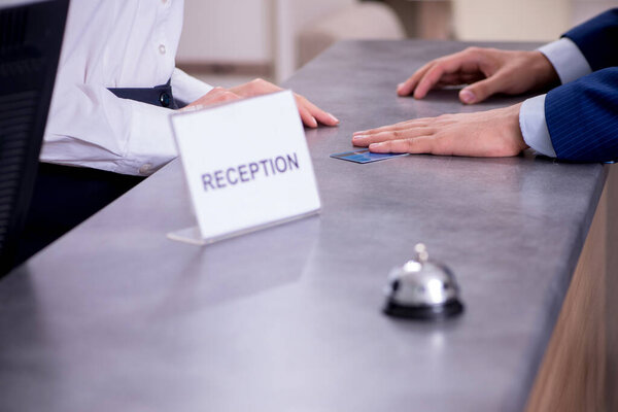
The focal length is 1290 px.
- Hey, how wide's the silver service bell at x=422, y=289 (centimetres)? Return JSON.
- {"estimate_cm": 8}
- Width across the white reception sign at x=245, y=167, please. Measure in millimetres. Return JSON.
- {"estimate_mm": 201}
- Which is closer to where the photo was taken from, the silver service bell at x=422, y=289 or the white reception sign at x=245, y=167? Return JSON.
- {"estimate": "silver service bell"}
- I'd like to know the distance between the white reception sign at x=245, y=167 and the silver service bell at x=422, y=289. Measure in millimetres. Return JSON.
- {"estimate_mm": 313}
